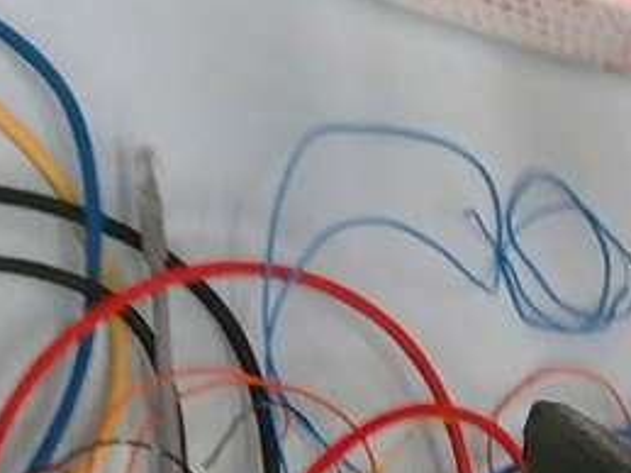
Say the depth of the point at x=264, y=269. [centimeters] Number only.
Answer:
36.9
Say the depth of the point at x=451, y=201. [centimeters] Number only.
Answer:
46.3
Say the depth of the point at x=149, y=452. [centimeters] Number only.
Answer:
35.2
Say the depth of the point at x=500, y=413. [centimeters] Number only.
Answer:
44.5
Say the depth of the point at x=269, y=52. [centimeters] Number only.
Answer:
43.1
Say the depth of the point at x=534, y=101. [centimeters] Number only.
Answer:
51.0
